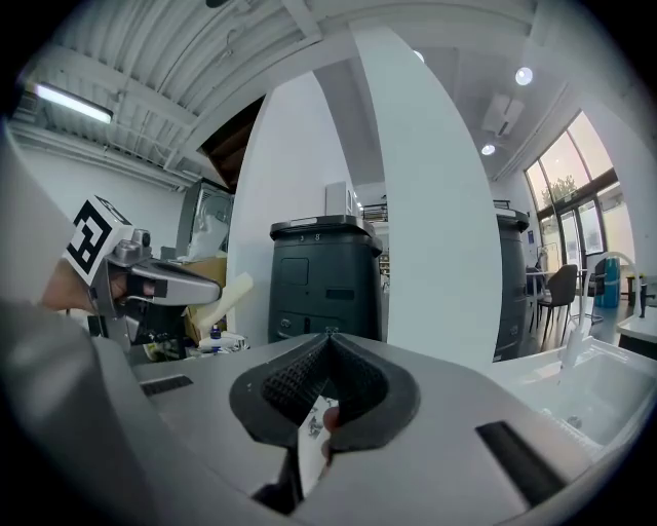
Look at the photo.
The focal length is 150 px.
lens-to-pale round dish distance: Not in the image.
the cream bar depth: 17.8 cm.
